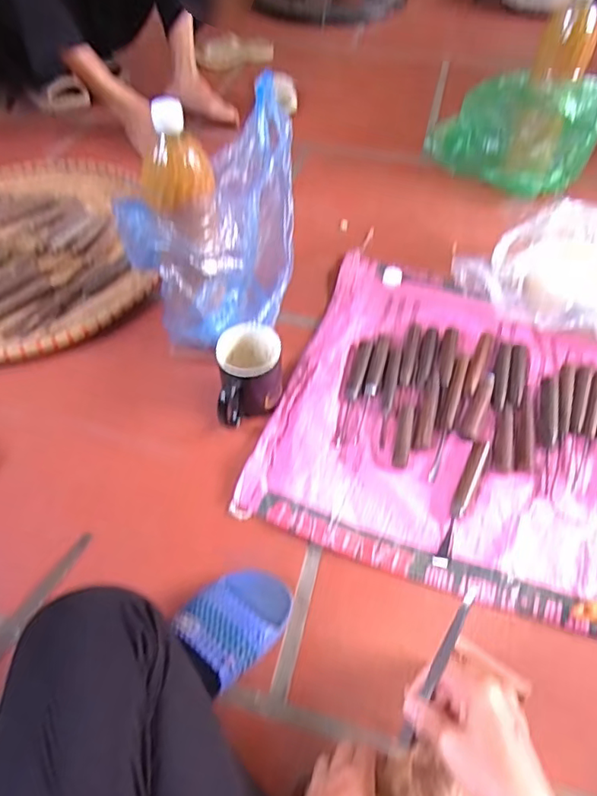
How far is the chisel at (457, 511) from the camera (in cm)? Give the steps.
Edges: (485, 440), (438, 566)
Physical size: about 15.9 cm
Apparent size = sqrt((485 - 438)^2 + (566 - 440)^2) = 134 px
Focal length: about 550 px
Distance from the camera = focal length * physical size / apparent size = 550 * 15.9 / 134 = 65.3 cm
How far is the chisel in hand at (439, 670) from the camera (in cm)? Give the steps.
Edges: (470, 593), (402, 747)
Physical size: about 13.5 cm
Apparent size = sqrt((470 - 402)^2 + (747 - 593)^2) = 168 px
Distance from the camera = focal length * physical size / apparent size = 550 * 13.5 / 168 = 44.2 cm
